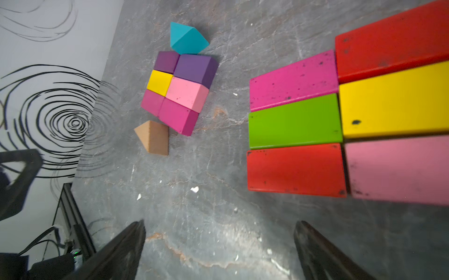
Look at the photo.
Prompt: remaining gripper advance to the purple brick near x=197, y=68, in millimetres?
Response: 135 mm

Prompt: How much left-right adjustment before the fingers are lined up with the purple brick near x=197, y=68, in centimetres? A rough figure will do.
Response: 3 cm to the left

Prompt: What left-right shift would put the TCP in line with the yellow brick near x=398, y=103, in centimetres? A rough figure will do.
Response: 9 cm to the right

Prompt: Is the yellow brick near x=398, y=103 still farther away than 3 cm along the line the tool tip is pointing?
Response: no

